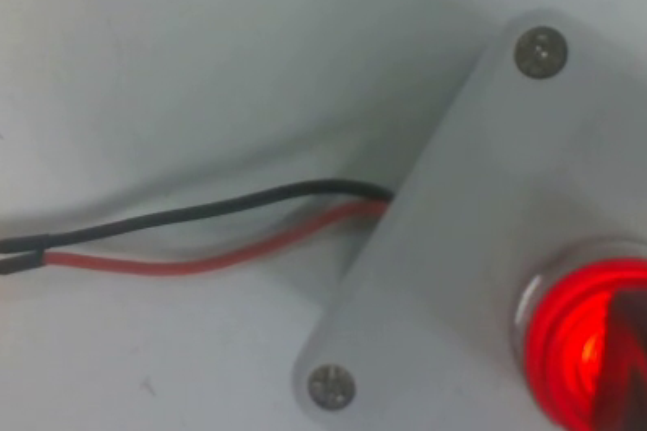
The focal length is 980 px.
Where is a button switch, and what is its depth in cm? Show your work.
Pixel: (566, 335)
Edges: (542, 409), (638, 258)
Span in the image = √((638 - 542)² + (409 - 258)²) = 179 px
Actual span ≈ 2.4 cm
Distance = focal length × actual span / span in the image = 980 × 2.4 / 179 = 13.1 cm
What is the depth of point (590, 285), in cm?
12.8
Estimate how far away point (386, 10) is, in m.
0.215
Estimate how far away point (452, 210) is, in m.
0.148
